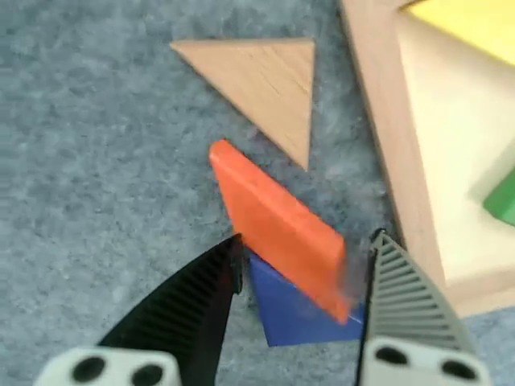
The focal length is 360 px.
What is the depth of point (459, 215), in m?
0.118
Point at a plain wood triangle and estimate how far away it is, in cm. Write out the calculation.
Location: (263, 75)
Endpoints: (237, 107), (300, 39)
Size in pixels = sqrt((300 - 237)**2 + (107 - 39)**2) = 93 px
Physical size ~ 2.2 cm
Depth = focal length * physical size / size in pixels = 360 * 2.2 / 93 = 8.5 cm
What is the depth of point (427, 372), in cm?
6.9
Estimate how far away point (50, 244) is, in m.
0.124
